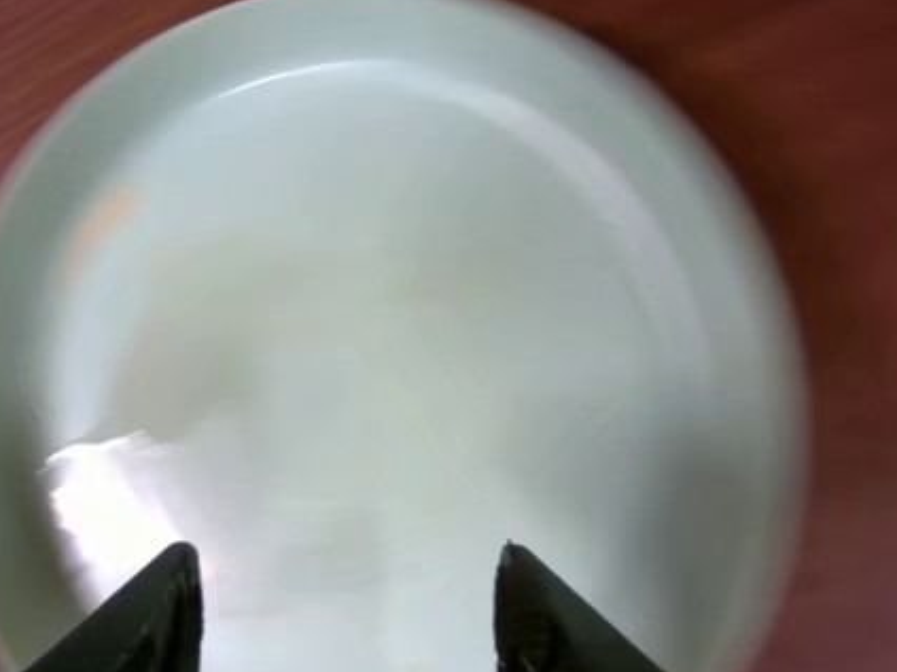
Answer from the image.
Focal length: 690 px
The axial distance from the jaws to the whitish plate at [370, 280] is 0.084 meters.
